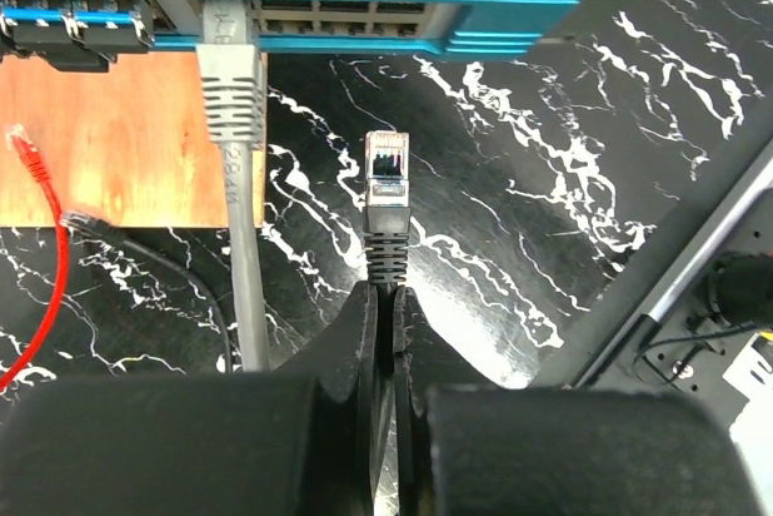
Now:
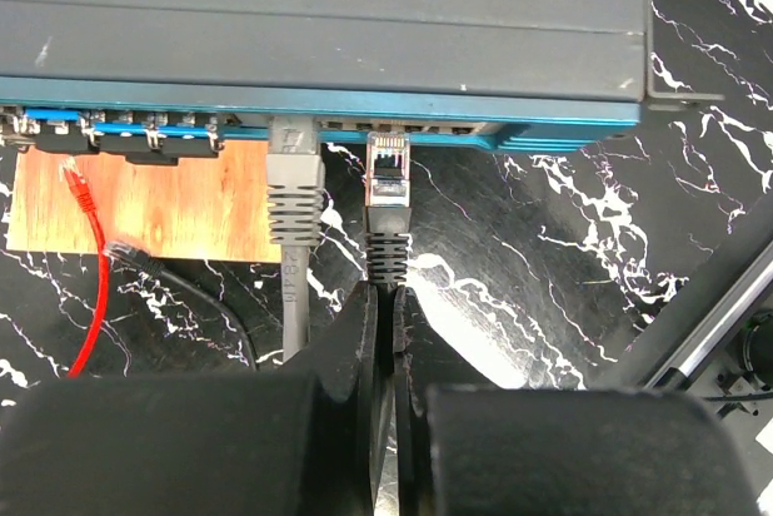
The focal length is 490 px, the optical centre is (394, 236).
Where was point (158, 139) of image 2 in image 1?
[78, 29]
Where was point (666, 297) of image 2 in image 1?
[634, 245]
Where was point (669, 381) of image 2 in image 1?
[640, 326]
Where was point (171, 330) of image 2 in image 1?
[138, 301]
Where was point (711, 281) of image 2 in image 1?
[677, 228]
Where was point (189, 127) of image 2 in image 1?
[111, 13]
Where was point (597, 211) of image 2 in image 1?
[564, 162]
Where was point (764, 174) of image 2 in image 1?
[725, 121]
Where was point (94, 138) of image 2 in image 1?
[6, 28]
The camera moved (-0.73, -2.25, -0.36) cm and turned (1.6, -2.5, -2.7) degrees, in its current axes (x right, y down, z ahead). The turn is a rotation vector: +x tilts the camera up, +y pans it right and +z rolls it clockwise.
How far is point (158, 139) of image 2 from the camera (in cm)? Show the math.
Same point in image 1: (78, 29)
Lens distortion: small
Corrected for the turn = (78, 29) rotated by (-1.6, 2.5, 2.7) degrees = (120, 36)
Parallax in y = 36 - 139 = -103 px
Pixels from centre = 36 - 236 = -200 px
Depth = (focal length × move down - pixels from centre × move ahead) / parallax = (490 × (-2.25) - (-200) × (-0.36)) / (-103) = (-1102.5 - 72) / (-103) = -1174.5 / (-103) = 11.4 cm
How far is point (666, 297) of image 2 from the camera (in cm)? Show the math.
Same point in image 1: (634, 245)
Lens distortion: small
Corrected for the turn = (634, 245) rotated by (-1.6, 2.5, 2.7) degrees = (660, 271)
Parallax in y = 271 - 297 = -26 px
Pixels from centre = 271 - 236 = 35 px
Depth = (focal length × move down - pixels from centre × move ahead) / parallax = (490 × (-2.25) - 35 × (-0.36)) / (-26) = (-1102.5 - (-12.6)) / (-26) = -1089.9 / (-26) = 41.9 cm
